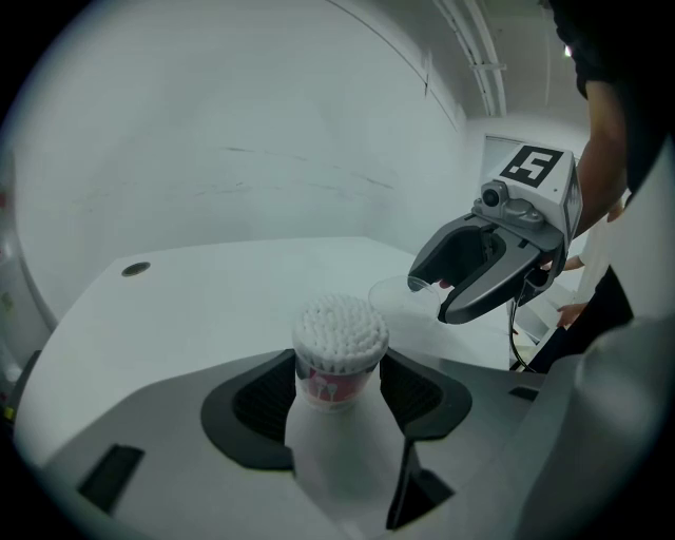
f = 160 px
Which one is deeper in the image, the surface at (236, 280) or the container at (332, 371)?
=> The surface at (236, 280)
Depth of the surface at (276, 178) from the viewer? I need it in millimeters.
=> 579 millimeters
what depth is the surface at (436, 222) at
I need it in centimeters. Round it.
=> 148 centimeters
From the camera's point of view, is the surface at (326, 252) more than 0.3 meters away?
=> Yep
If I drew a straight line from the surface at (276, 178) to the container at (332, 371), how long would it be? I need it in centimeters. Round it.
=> 71 centimeters
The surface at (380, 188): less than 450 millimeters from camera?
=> Nope
